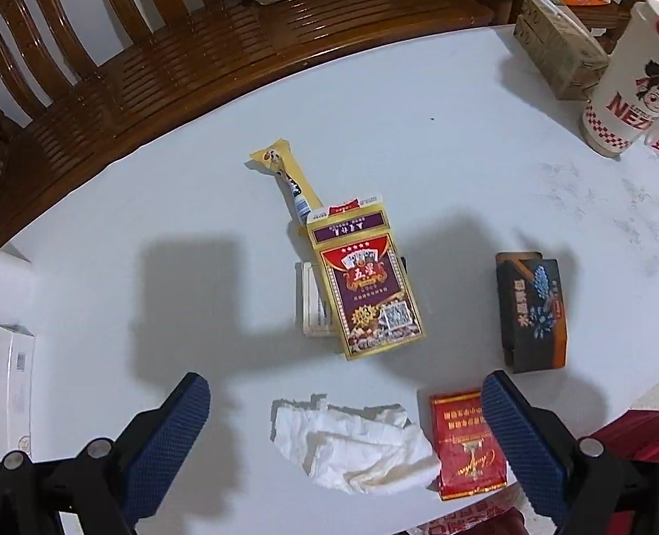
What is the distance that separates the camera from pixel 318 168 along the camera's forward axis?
0.334 m

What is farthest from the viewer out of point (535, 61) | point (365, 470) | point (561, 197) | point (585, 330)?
point (535, 61)

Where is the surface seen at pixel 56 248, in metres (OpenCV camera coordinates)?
(-0.366, -0.029, 0.362)

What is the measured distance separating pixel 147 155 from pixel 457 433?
1.441 ft

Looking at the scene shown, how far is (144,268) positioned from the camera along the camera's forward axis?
33.2cm

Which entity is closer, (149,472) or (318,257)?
(149,472)

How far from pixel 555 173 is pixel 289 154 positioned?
269 millimetres

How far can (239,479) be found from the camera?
10.43 inches

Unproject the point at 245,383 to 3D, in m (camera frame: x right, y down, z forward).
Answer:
(-0.074, 0.100, 0.288)

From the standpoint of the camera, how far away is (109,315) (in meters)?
0.324

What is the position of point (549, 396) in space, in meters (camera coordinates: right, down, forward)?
(0.192, 0.113, 0.247)

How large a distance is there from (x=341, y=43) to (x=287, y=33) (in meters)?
0.167

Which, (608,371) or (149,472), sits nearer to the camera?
(149,472)

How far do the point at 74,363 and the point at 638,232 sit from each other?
0.651 meters

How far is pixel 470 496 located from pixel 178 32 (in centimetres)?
121.2

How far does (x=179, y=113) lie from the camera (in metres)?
0.679

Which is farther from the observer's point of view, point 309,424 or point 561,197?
point 561,197

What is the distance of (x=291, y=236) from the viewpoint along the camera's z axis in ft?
1.044

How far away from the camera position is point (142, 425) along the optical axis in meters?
0.077

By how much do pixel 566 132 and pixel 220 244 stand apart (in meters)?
0.396

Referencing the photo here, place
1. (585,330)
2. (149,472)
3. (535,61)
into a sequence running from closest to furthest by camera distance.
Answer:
(149,472)
(585,330)
(535,61)

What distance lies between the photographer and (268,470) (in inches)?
10.42

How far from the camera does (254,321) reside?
11.87 inches
